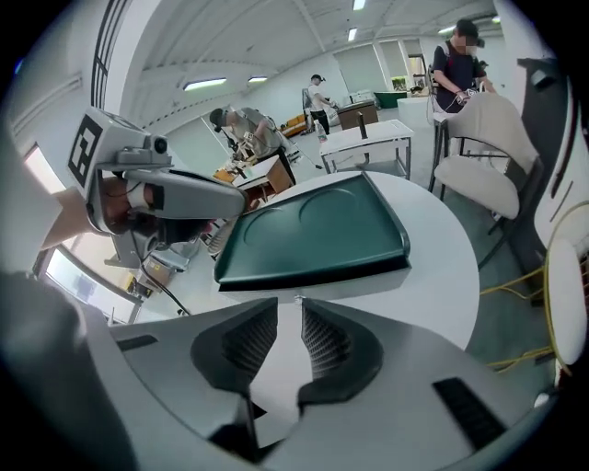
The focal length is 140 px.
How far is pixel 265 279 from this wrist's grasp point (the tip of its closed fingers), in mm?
58

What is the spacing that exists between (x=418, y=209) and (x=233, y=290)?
32.9 centimetres

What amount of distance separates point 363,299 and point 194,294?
1.950 meters

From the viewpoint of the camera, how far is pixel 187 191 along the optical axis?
90 mm

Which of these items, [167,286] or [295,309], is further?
[167,286]

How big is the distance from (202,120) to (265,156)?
3.971 m

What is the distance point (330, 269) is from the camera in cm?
13.3

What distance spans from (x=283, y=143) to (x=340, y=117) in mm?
1675

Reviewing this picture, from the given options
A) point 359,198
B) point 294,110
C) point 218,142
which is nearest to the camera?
point 359,198

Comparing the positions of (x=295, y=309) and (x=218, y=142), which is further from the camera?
(x=218, y=142)

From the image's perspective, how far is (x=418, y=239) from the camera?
6.49 inches

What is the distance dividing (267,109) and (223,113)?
193.30 inches

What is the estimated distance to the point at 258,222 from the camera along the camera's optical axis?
23.7 cm

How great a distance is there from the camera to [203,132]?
3414mm

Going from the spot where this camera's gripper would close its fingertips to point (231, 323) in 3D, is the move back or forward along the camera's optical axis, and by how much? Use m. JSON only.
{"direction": "back", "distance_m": 0.045}

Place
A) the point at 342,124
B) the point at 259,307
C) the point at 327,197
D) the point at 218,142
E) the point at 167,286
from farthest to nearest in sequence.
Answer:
the point at 218,142 > the point at 342,124 > the point at 167,286 > the point at 327,197 > the point at 259,307

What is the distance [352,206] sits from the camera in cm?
16.6

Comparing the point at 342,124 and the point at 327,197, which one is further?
the point at 342,124

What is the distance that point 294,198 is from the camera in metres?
0.230

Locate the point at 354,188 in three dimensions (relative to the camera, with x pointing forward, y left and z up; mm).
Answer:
(182, -89, 62)

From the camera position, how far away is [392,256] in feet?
0.362

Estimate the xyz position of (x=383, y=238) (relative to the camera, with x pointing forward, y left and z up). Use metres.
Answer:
(0.122, -0.090, -0.007)

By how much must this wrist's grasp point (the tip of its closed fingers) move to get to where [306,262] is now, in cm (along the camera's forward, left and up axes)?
(4.2, -2.2, 1.9)

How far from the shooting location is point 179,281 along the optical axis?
1780 millimetres

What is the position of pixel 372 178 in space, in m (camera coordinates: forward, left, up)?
(0.287, -0.187, 0.124)

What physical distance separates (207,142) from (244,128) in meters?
3.471

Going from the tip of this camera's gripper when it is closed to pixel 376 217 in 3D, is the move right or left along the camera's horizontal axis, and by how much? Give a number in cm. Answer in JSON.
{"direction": "right", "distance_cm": 10.1}
